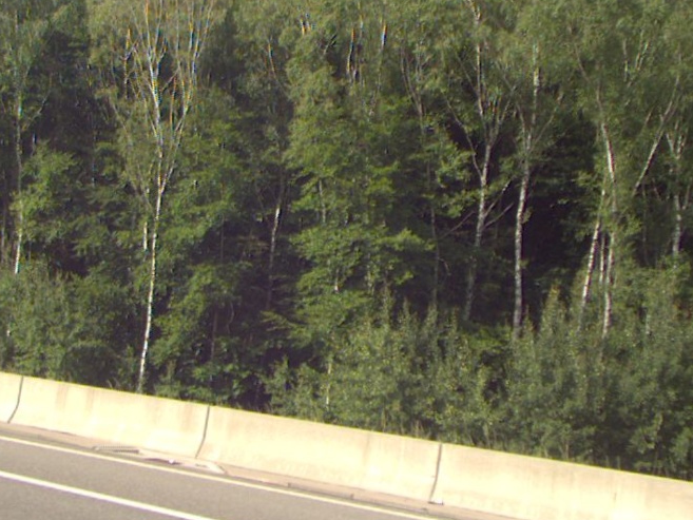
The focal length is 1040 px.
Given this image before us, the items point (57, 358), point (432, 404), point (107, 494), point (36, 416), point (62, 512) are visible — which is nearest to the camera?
point (62, 512)

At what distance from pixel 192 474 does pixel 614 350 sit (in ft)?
64.7

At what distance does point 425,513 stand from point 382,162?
2213 centimetres

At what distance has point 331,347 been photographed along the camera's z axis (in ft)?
114

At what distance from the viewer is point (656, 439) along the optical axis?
29.2 meters

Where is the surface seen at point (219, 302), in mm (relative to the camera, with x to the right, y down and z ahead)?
(-4652, 1466, 37671)

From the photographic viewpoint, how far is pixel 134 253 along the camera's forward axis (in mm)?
41632

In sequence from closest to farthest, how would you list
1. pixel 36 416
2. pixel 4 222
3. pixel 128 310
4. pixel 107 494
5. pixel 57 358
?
pixel 107 494 < pixel 36 416 < pixel 57 358 < pixel 128 310 < pixel 4 222

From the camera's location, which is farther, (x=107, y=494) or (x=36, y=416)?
(x=36, y=416)

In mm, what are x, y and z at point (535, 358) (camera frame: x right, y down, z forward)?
(5033, 2594, 29083)

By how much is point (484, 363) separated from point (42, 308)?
1603 cm

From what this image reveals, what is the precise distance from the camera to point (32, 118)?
43.5 meters

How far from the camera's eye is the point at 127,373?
37.3m

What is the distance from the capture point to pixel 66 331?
37.2 meters

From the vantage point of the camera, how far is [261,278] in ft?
137

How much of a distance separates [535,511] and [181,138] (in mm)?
26976

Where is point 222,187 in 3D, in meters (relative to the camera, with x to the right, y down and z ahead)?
(-4.56, -2.50, 37.67)

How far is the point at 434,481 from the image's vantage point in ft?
45.2

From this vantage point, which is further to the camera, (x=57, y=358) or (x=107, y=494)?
(x=57, y=358)

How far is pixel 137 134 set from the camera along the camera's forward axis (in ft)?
120

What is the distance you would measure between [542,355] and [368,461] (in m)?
16.2

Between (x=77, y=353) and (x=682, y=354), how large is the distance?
20.0 metres

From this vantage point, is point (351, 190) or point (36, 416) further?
point (351, 190)
